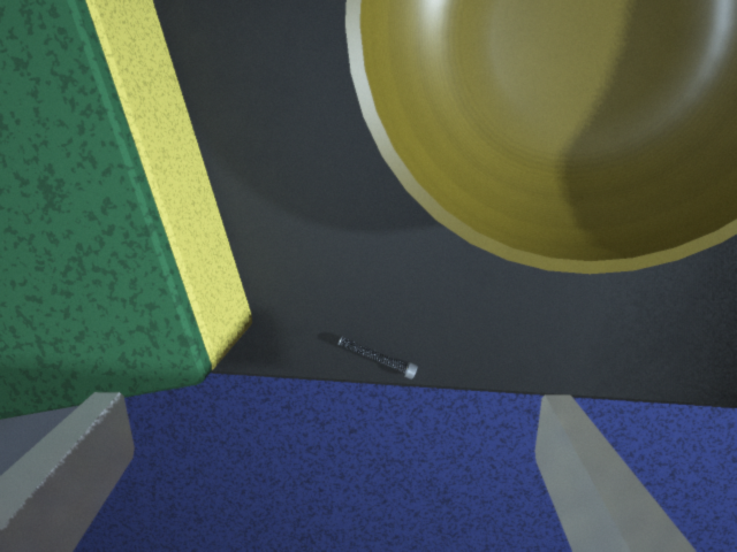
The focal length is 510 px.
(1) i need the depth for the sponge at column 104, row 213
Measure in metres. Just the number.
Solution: 0.111
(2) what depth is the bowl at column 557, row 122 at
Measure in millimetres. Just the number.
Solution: 129
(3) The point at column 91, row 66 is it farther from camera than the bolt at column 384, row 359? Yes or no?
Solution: no
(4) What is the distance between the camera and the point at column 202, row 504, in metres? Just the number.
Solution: 0.962
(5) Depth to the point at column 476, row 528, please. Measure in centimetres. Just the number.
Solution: 91.7
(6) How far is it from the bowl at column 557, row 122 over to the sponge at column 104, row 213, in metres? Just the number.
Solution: 0.110
